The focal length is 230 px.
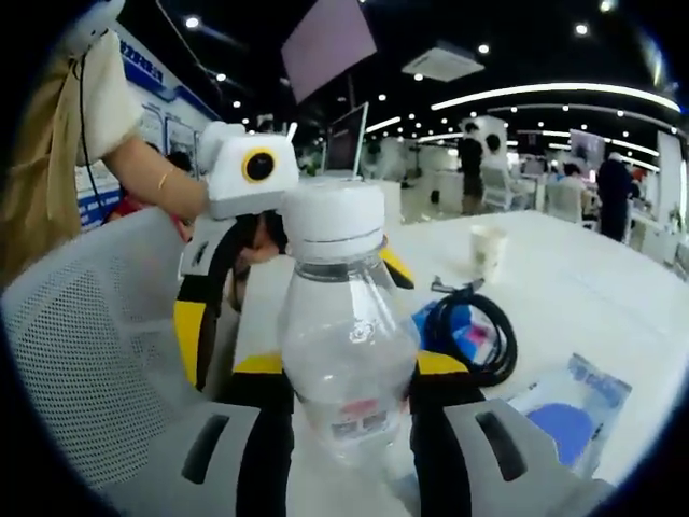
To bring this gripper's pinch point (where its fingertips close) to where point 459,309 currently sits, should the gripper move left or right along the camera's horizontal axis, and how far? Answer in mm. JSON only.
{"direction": "right", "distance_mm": 105}

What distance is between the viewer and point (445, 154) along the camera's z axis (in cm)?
462.9

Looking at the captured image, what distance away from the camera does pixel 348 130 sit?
70.2 cm

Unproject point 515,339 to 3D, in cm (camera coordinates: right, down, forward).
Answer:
(17.0, 8.9, 17.9)

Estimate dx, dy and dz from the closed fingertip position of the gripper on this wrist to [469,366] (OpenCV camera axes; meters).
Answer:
(0.093, 0.043, 0.034)

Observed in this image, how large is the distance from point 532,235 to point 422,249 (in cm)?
39.1

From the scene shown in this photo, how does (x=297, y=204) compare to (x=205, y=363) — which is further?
(x=205, y=363)

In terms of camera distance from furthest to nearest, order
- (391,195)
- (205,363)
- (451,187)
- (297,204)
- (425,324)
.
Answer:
(451,187) → (391,195) → (425,324) → (205,363) → (297,204)

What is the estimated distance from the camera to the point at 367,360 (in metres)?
0.069

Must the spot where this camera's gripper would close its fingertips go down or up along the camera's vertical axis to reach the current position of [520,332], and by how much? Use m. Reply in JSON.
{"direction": "down", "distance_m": 0.040}

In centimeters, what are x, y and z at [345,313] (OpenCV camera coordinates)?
(-0.2, 1.8, 6.8)

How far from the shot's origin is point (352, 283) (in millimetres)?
69

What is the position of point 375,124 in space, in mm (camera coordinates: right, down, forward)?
(570, -2961, 4627)

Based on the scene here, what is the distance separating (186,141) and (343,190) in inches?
126.55

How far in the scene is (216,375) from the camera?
18.9 centimetres

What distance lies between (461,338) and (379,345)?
0.590ft

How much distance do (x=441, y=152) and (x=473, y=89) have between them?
1744 millimetres

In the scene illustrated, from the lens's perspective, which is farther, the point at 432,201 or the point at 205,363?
the point at 432,201

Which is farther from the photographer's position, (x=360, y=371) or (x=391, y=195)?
(x=391, y=195)

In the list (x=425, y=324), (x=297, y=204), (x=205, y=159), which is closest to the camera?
(x=297, y=204)

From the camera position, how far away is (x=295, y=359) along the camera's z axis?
0.071m

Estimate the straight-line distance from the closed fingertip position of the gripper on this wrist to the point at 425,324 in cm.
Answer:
9.6

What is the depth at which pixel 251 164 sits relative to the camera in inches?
5.66

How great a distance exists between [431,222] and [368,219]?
67.6 cm

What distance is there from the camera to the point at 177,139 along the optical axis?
184.9 cm

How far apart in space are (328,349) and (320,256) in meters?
0.030

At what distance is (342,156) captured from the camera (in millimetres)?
733
